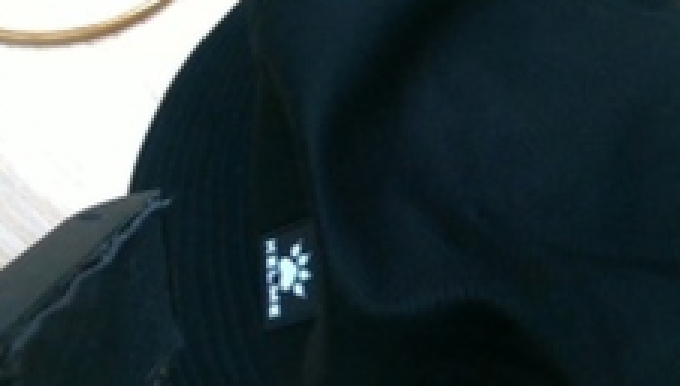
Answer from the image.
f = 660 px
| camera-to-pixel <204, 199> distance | 11.5 in |
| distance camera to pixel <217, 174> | 11.6 in |
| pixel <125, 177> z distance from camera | 11.8 in |
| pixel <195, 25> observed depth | 12.6 in |
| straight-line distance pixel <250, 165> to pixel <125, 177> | 2.2 in |
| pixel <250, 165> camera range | 11.4 in |
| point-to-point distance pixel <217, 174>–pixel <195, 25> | 3.0 in |
